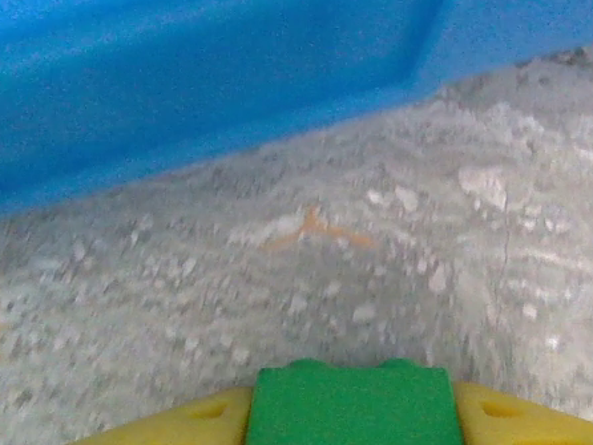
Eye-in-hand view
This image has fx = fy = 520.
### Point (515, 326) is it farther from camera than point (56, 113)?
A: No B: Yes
B: Yes

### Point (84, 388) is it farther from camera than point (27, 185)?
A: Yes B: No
A: Yes

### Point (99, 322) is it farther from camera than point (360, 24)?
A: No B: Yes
B: Yes

